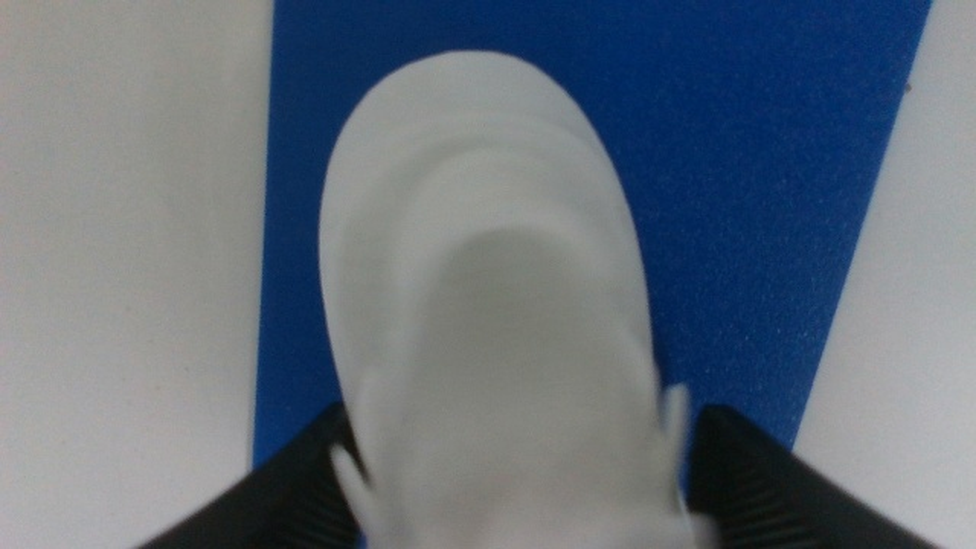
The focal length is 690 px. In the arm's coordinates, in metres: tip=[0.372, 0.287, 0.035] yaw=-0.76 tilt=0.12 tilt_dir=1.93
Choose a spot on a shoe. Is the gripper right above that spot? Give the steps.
Shoe: pixel (488, 307)
Going straight down, the gripper lands at: (527, 449)
Error right in the picture ≈ -0.008 m
Error up in the picture ≈ 0.023 m
Picture right, in the arm's axes = (cos(yaw), sin(yaw)) = (cos(-0.76), sin(-0.76)) = (0.725, -0.689)
Picture up, in the arm's axes = (-sin(yaw), cos(yaw)) = (0.689, 0.725)
Move = error right · picture right + error up · picture up = -0.008 · (0.725, -0.689) + 0.023 · (0.689, 0.725) = (0.010, 0.022) m
Goal = tip + move = (0.372, 0.287) + (0.010, 0.022) = (0.382, 0.309) m
Length of the move = √(0.010² + 0.022²) = 0.024 m
Lined up (within 0.02 m)? 0.024 ≥ 0.02, so no
